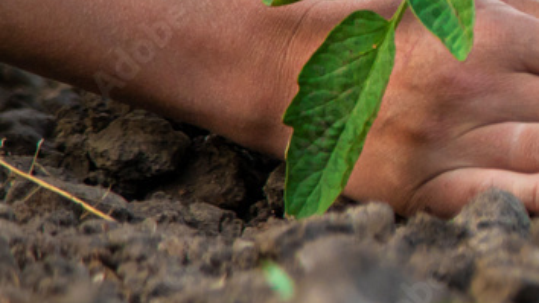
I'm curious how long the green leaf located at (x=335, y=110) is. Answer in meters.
Approximately 0.072 m.
